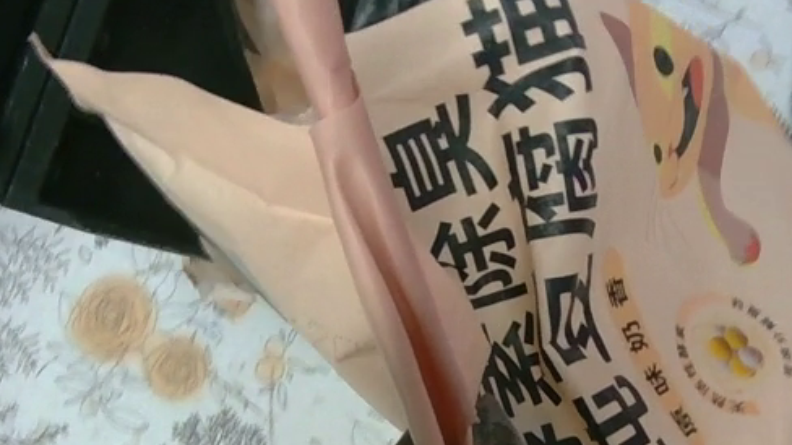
Side offset from my fingertips to the bag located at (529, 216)?
right by 14 millimeters

Ignoring left-right and up-down, how far ahead of the fingers along the tool axis is the bag?
roughly 27 millimeters

